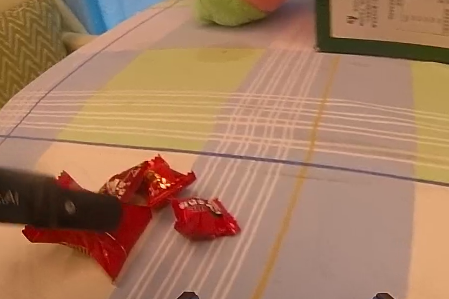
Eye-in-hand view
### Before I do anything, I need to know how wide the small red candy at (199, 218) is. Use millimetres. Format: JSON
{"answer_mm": 22}

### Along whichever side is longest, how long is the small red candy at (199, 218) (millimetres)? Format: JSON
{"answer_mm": 32}

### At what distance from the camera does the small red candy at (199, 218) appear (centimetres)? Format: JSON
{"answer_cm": 22.0}

